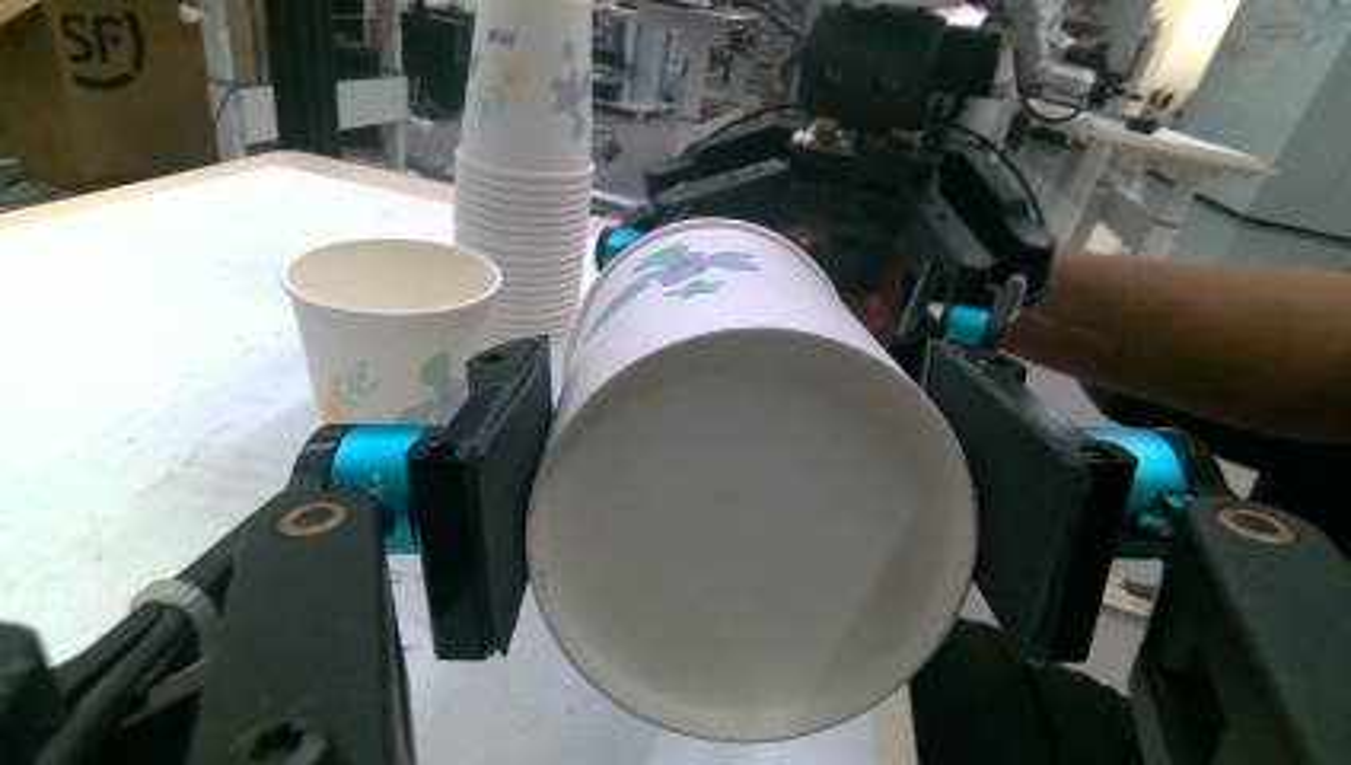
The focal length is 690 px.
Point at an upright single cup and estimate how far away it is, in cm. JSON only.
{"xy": [390, 326], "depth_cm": 21.9}
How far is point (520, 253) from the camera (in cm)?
35.4
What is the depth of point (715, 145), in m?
0.236
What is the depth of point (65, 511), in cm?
23.1
